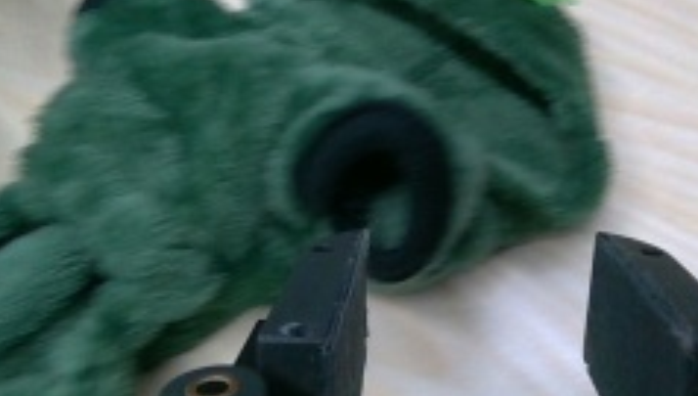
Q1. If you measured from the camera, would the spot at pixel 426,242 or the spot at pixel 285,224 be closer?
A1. the spot at pixel 426,242

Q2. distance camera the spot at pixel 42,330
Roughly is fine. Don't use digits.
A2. one hundred sixty-eight millimetres

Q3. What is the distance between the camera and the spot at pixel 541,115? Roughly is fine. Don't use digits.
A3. two hundred five millimetres

